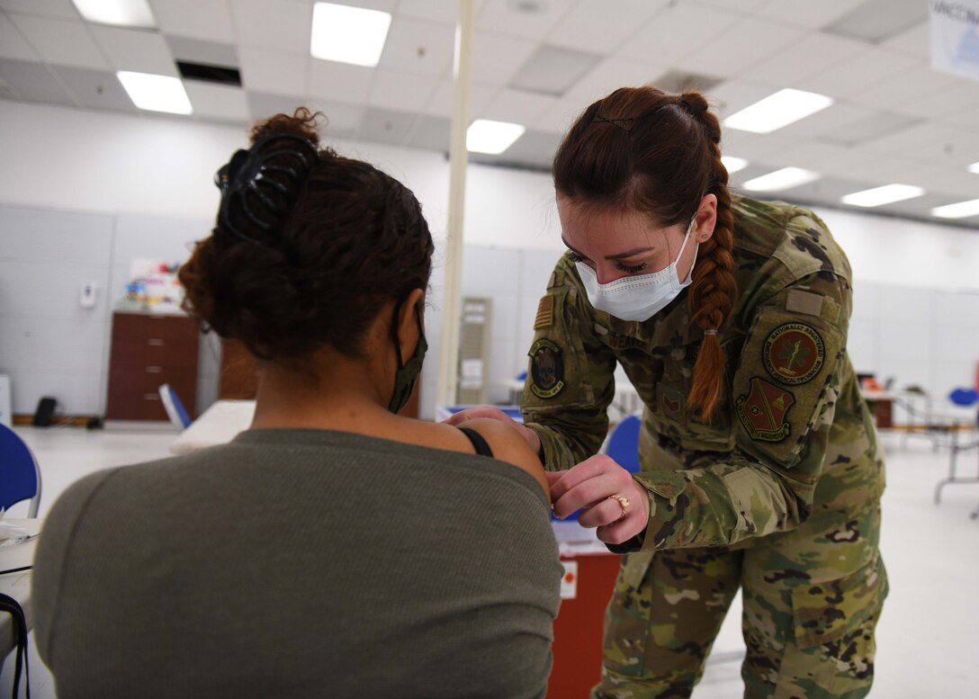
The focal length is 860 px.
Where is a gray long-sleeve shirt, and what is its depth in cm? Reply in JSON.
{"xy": [300, 575], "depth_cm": 59.6}
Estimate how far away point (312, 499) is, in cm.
60.5
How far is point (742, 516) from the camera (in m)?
0.868
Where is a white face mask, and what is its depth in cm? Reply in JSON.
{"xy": [637, 289], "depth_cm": 93.5}
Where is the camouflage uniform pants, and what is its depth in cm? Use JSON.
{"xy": [779, 613], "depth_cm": 104.9}
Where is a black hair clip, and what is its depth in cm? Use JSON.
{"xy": [260, 185], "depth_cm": 65.3}
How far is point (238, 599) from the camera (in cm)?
59.1
